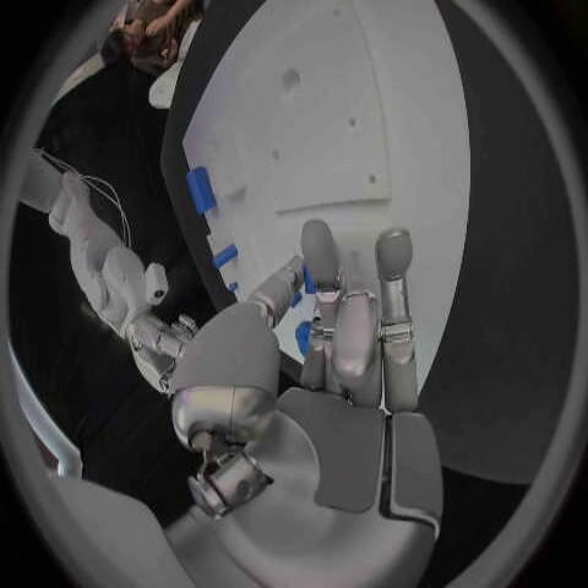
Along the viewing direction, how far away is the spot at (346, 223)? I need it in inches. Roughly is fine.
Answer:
The spot at (346, 223) sits about 5 in away.
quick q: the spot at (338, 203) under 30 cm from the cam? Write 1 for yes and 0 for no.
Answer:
1
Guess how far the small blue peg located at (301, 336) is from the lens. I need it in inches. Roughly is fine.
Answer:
Estimated at 9 in.
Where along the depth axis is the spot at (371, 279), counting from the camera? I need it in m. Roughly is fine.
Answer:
0.13 m from the camera.
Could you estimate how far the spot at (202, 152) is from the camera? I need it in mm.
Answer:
The depth is 184 mm.
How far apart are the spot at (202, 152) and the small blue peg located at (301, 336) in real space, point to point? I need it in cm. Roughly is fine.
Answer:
They're about 26 cm apart.
